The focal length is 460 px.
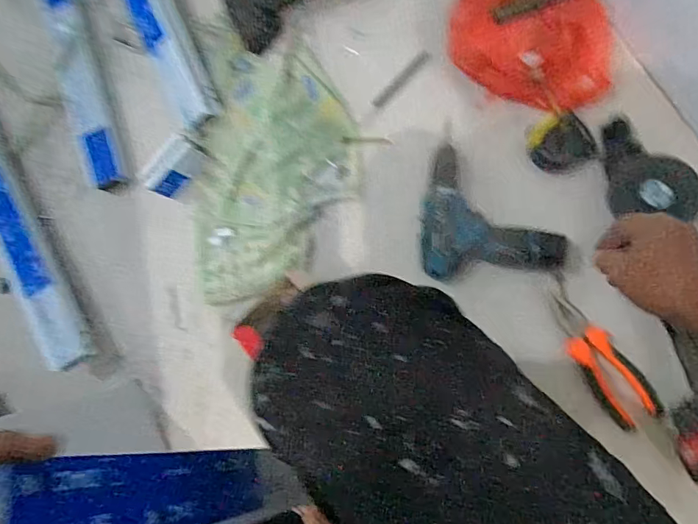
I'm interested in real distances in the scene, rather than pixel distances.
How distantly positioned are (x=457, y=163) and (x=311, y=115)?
0.759ft

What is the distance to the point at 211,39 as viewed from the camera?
0.72 meters

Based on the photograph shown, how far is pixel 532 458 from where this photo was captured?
13.13 inches

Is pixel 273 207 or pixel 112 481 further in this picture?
pixel 273 207

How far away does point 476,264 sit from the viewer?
616 mm

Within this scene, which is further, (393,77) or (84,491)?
(393,77)

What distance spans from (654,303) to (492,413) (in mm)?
171

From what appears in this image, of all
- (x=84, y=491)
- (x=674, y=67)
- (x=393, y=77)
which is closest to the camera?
(x=84, y=491)

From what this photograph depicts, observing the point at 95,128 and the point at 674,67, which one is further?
the point at 95,128

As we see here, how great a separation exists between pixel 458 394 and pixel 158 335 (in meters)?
0.58

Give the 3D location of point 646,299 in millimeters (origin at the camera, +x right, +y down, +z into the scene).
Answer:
(251, 31, 390)

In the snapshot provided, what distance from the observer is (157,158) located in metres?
0.70

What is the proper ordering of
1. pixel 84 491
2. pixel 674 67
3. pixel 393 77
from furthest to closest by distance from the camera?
pixel 393 77
pixel 674 67
pixel 84 491

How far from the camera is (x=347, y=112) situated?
0.70 m

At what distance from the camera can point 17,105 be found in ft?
2.60

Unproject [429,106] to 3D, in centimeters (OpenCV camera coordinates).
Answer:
(12.0, -23.3, 68.9)

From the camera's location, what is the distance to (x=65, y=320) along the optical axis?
2.381ft

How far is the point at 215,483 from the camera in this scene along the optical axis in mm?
317

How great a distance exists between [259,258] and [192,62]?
1.049 feet

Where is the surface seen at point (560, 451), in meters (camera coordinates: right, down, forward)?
(0.152, 0.136, 0.332)

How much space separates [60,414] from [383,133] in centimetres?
65.8

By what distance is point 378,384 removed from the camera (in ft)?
1.13

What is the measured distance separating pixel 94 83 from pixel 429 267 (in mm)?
619
